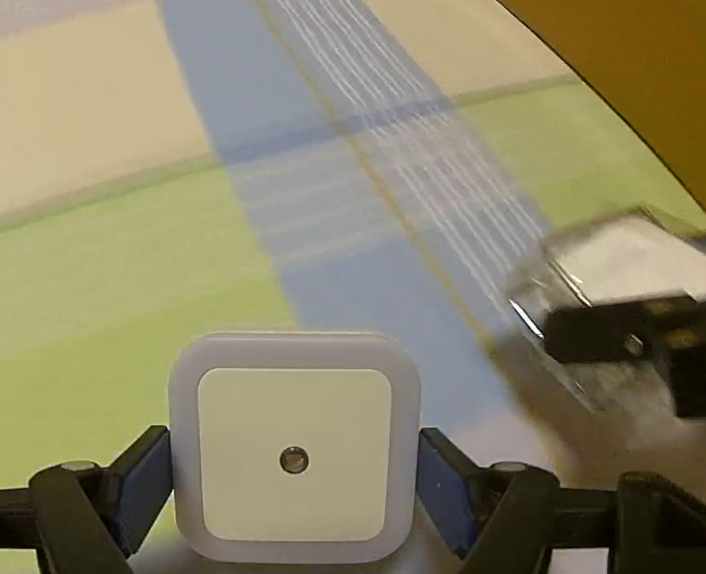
the square white night-light @ x=293, y=447 observed depth = 6 in
d(the surface at x=607, y=115, the surface at x=113, y=45) = 13 in
